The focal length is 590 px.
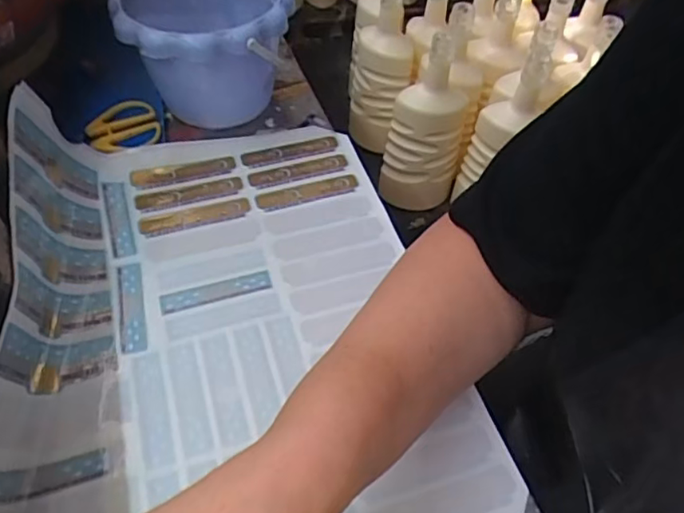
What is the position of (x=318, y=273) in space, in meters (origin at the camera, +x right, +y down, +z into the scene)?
(-0.019, 0.013, 0.474)

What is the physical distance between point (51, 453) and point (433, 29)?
0.765 metres

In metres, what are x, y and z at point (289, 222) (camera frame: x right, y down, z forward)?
(-0.045, -0.029, 0.510)

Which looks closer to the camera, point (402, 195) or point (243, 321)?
point (243, 321)

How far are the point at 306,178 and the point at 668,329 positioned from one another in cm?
36.2

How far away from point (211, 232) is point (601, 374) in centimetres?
33.6

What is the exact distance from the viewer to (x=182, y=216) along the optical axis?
51.3 centimetres

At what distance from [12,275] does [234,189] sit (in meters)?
0.207

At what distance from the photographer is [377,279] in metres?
0.472

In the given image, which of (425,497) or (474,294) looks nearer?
(474,294)

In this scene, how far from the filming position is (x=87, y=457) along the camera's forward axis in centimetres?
37.7

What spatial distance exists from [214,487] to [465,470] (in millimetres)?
213

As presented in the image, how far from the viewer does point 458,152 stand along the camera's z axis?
33.04 inches

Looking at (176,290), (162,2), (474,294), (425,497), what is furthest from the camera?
(162,2)

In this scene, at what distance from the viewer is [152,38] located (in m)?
0.482

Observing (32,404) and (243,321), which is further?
(243,321)

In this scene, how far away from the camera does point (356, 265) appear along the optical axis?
48.2 centimetres

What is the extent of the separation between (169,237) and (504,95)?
21.22 inches

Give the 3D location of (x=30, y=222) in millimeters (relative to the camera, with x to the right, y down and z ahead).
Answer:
(-219, -24, 425)

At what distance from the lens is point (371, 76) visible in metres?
0.887

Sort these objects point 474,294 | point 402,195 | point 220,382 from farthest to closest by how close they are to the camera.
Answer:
point 402,195 > point 220,382 > point 474,294

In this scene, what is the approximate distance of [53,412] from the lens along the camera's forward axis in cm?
39.2

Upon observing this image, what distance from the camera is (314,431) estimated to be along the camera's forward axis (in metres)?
0.231
